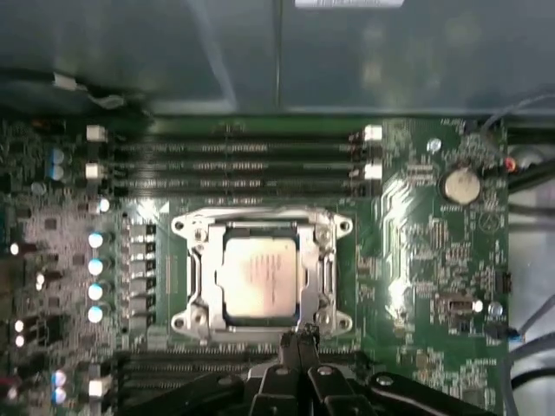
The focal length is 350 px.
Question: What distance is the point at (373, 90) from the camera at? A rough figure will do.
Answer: 0.16 m

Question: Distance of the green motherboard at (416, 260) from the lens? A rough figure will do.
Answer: 0.20 m

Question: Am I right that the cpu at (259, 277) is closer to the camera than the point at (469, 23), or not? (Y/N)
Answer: N

